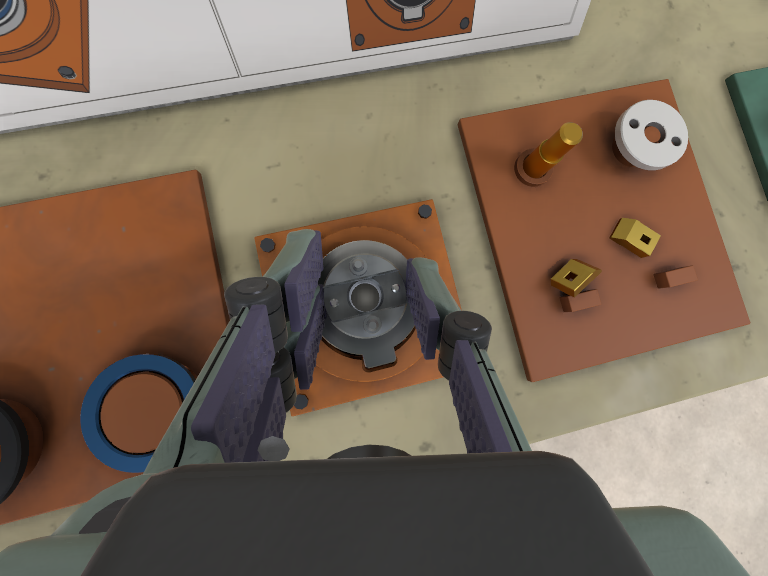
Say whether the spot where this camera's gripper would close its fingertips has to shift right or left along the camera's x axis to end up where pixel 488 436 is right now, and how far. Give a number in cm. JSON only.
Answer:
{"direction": "right", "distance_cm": 3.0}

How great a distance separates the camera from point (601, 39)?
21.1 cm

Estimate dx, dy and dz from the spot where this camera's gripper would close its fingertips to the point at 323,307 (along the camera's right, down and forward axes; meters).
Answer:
(-0.020, 0.006, 0.014)

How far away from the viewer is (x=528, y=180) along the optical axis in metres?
0.187

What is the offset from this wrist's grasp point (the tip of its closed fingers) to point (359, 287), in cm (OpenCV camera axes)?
(-0.5, -0.4, 3.5)

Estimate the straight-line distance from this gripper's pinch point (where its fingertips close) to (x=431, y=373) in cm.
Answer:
7.0

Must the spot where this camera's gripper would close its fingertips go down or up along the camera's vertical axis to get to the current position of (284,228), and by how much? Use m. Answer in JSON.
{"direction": "up", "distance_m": 0.038}

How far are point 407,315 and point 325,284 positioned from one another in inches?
1.81

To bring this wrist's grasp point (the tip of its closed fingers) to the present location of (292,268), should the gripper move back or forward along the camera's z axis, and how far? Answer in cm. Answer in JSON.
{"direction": "back", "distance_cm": 2.9}

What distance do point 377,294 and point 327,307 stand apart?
1.27 inches

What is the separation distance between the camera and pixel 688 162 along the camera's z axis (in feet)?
0.653

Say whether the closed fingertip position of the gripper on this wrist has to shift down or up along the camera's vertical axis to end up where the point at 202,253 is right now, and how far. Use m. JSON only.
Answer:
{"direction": "up", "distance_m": 0.022}

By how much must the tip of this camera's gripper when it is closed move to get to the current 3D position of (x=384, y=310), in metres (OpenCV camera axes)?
(0.008, 0.007, 0.010)

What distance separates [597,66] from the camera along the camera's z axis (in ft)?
0.685

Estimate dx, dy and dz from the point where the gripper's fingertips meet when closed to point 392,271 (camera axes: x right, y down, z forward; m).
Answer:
(0.011, -0.011, 0.012)

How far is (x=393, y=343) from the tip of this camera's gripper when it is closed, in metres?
0.040

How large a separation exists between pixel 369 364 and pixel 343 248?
0.196 feet

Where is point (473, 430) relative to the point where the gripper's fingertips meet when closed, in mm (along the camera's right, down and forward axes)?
(29, 30, -58)

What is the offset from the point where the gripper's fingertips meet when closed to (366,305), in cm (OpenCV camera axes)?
(-0.1, 0.6, 3.5)

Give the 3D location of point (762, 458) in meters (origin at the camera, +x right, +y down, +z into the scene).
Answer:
(1.212, 0.546, 1.029)
